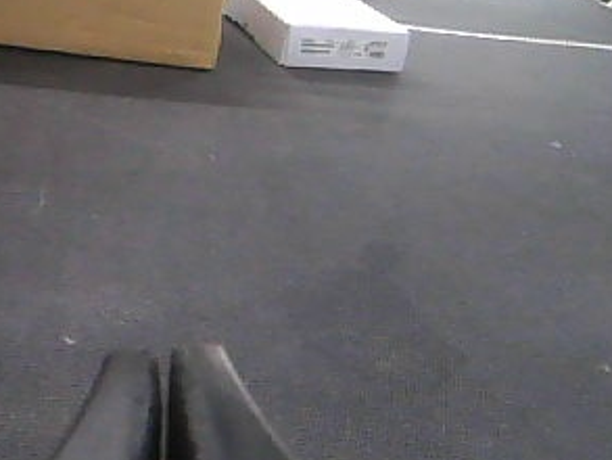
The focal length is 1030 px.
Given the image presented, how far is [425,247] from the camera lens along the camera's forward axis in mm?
667

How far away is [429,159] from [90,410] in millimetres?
757

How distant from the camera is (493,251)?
683mm

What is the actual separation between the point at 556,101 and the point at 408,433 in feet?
2.30

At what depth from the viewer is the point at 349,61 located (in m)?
1.08

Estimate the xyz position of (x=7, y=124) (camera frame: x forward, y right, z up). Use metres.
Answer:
(0.751, -0.223, 0.079)

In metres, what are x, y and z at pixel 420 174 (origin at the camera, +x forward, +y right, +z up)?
(0.804, 0.087, 0.043)

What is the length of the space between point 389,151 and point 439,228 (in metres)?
0.15

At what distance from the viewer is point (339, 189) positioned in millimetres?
743

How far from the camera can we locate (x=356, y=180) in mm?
763

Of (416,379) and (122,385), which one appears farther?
(416,379)

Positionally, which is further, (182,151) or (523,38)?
(523,38)

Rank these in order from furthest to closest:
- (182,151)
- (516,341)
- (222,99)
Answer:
1. (222,99)
2. (182,151)
3. (516,341)

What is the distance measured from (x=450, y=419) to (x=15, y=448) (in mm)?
196

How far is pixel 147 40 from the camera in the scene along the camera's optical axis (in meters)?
0.97

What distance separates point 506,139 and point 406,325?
1.338 ft

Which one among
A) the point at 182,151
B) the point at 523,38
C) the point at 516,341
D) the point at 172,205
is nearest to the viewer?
the point at 516,341

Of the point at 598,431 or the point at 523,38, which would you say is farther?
the point at 523,38

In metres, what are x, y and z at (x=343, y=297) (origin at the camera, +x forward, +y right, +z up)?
(0.581, 0.021, -0.037)

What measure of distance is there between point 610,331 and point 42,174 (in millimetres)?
359

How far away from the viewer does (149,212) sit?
0.65 meters

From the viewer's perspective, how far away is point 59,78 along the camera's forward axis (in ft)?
2.90

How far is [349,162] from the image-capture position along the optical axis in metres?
0.80
